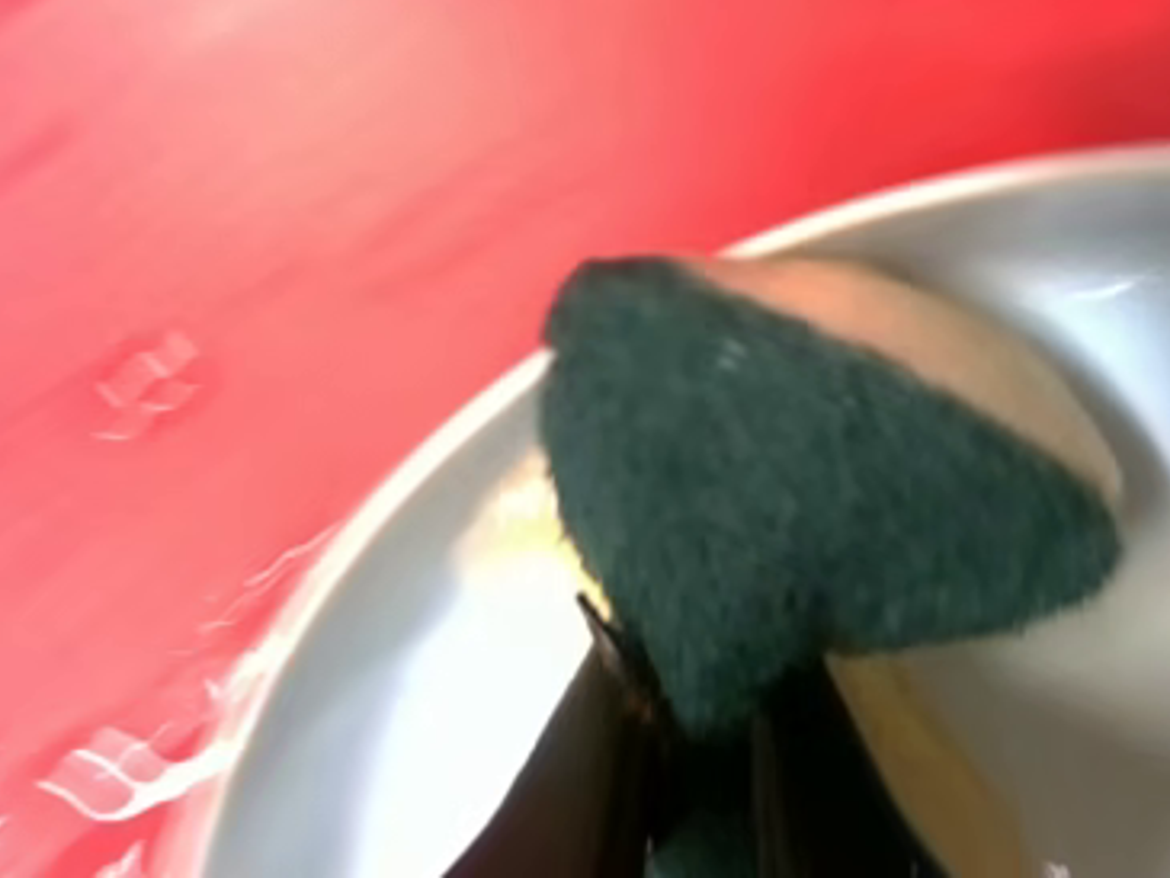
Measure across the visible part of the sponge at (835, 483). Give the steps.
True size ≈ 4.7 cm
Edge pixels: (776, 263), (912, 767)
Size in the image = √((912 - 776)² + (767 - 263)²) = 522 px
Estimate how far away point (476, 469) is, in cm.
9.8
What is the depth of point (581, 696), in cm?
7.6
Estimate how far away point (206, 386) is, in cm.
11.2
